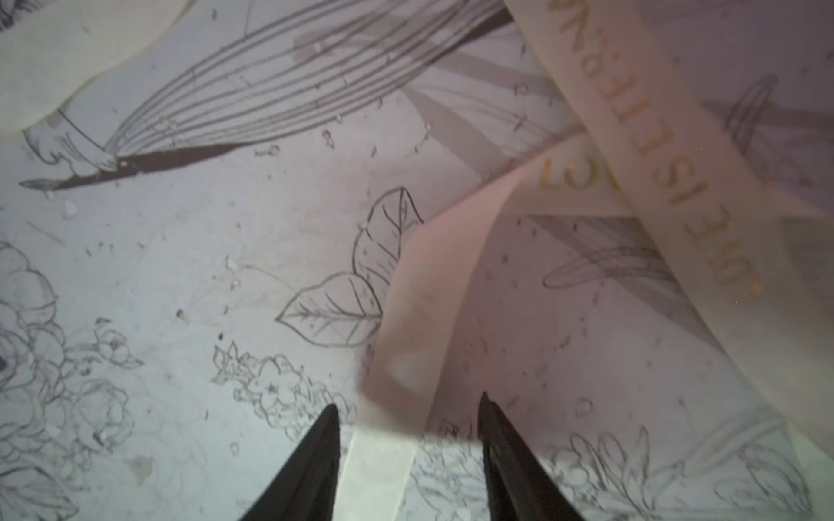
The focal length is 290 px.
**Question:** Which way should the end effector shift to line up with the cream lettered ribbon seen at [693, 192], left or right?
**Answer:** Right.

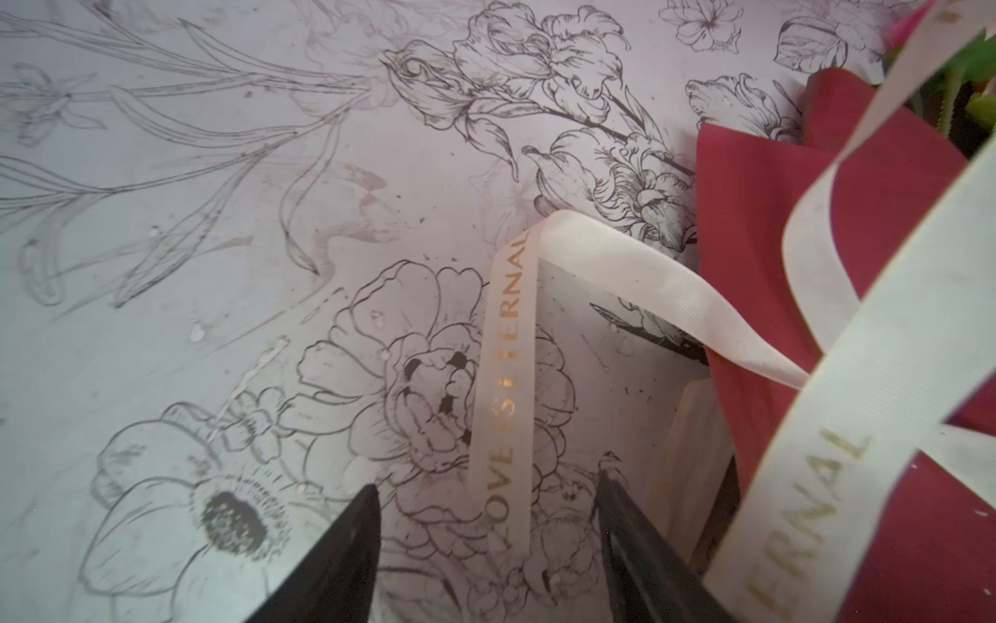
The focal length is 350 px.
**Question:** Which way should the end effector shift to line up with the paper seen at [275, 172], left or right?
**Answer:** Left.

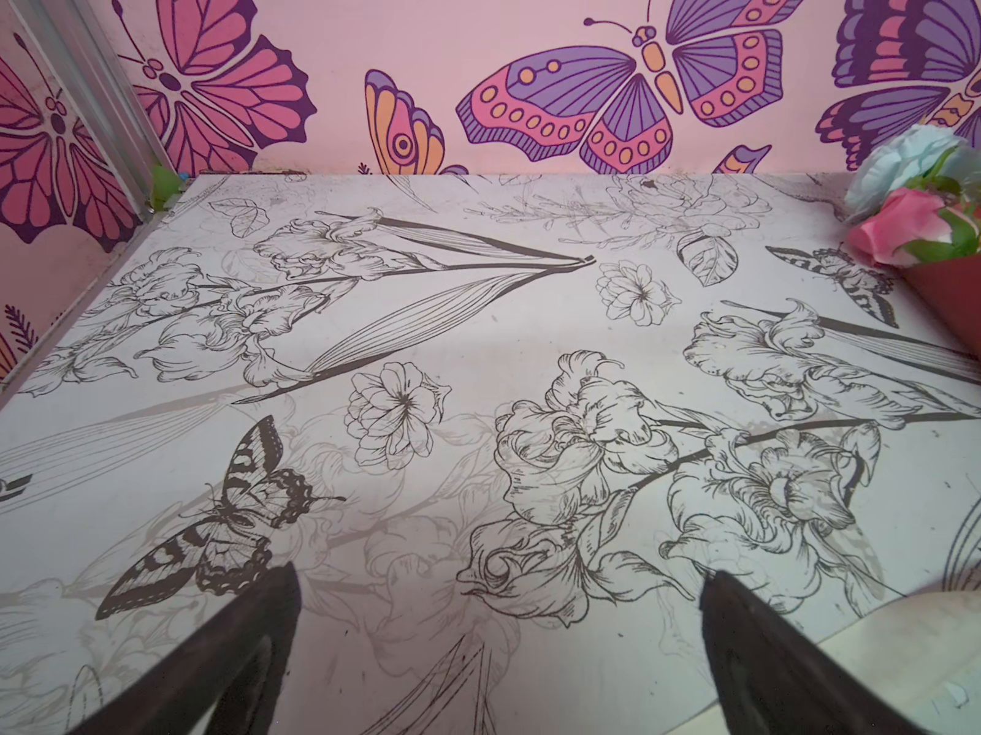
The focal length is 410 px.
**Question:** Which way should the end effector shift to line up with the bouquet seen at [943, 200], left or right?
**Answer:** Right.

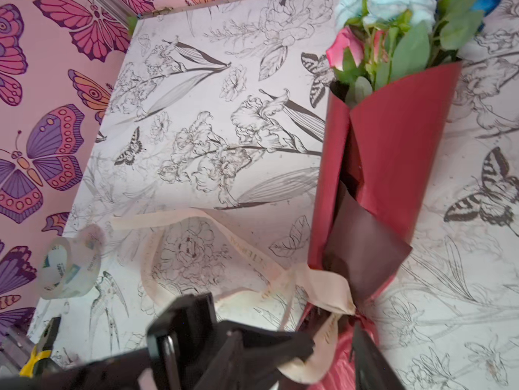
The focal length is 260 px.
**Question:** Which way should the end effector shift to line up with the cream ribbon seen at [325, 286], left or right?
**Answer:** Right.

